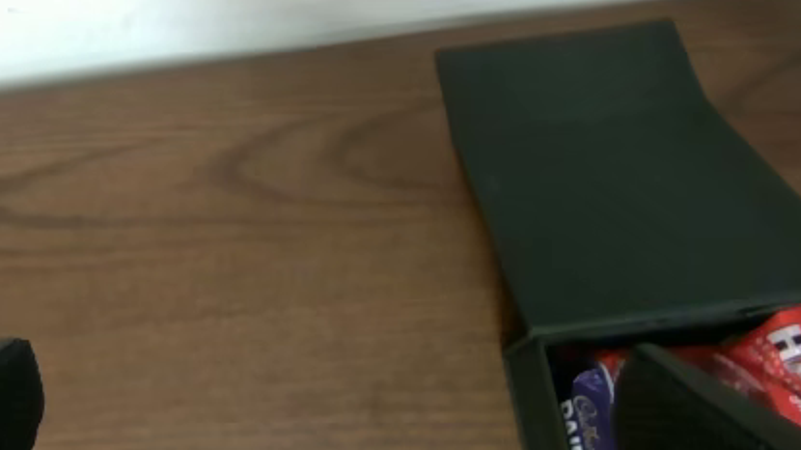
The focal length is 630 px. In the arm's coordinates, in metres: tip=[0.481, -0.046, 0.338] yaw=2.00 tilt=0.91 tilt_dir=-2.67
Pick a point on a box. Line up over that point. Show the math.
Box: pixel (661, 242)
Where the gripper would land: (345, 436)
Error right in the image ≈ 0.196 m
Error up in the image ≈ 0.107 m
Image right, in the arm's axes = (cos(yaw), sin(yaw)) = (cos(2.00), sin(2.00)) = (-0.416, 0.909)
Image up, in the arm's axes = (-sin(yaw), cos(yaw)) = (-0.909, -0.416)
Move = error right · image right + error up · image up = 0.196 · (-0.416, 0.909) + 0.107 · (-0.909, -0.416) = (-0.179, 0.134) m
Target = tip + move = (0.481, -0.046) + (-0.179, 0.134) = (0.302, 0.088) m
Distance to move = √((-0.179)² + 0.134²) = 0.224 m
Lined up before moving (within 0.02 m)? 0.224 ≥ 0.02, so no
